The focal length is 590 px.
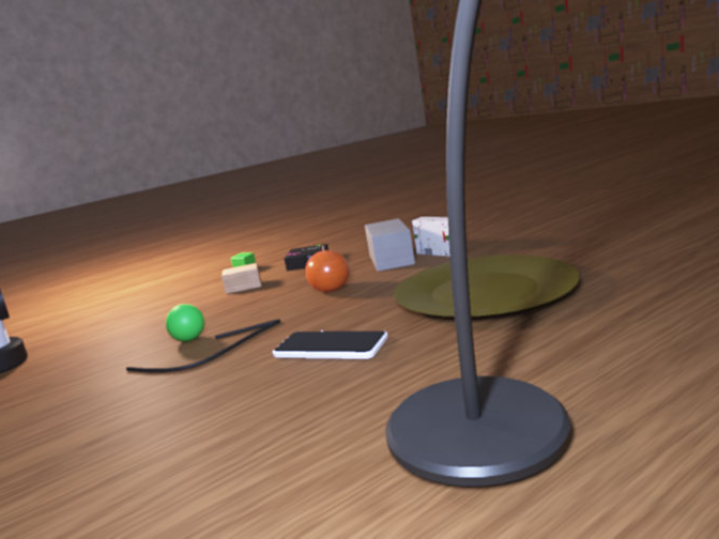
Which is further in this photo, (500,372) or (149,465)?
(500,372)

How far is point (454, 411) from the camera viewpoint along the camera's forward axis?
539 mm

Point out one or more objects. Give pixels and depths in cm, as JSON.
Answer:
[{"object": "box", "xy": [389, 244], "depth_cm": 106.3}, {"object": "ball", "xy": [185, 323], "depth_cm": 85.5}]

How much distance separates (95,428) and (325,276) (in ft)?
1.39

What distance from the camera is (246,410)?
64.6 cm

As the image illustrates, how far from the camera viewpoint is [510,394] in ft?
1.81

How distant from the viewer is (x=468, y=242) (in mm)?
1161

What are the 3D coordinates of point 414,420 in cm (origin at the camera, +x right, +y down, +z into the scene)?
(5.0, 13.6, 53.5)

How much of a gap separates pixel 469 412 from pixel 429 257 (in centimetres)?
60.5

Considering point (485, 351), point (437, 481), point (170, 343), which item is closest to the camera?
point (437, 481)

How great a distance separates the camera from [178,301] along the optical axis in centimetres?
111.0

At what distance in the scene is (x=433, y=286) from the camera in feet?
3.03

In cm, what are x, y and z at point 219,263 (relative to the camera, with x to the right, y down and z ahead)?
(-31.9, -1.4, 135.0)

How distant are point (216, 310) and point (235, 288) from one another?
9.5 cm

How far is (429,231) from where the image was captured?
1101mm

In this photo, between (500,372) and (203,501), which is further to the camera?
(500,372)

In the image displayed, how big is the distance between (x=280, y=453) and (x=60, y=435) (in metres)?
0.29

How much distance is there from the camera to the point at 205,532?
46.2 cm
